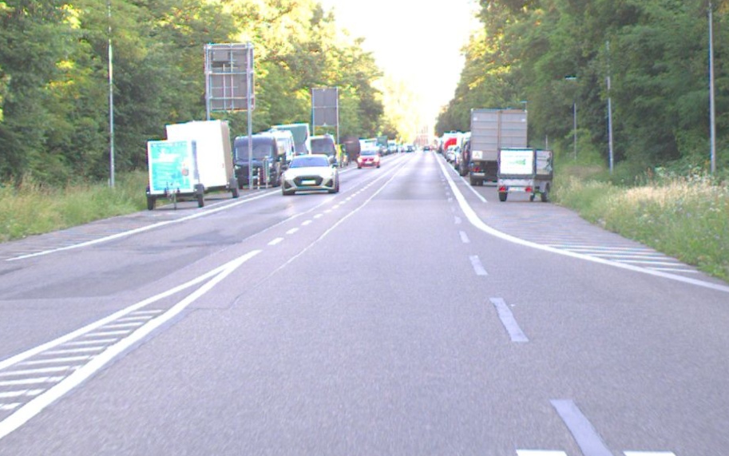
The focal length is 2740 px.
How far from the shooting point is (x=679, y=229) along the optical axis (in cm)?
4537

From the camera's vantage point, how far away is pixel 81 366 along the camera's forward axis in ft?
67.1

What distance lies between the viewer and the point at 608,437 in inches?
606

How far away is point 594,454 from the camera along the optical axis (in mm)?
14499

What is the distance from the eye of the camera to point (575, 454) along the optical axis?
14500 mm

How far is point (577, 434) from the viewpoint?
50.6ft

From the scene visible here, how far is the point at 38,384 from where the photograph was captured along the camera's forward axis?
1888 cm

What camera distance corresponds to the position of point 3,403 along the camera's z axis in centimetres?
1731
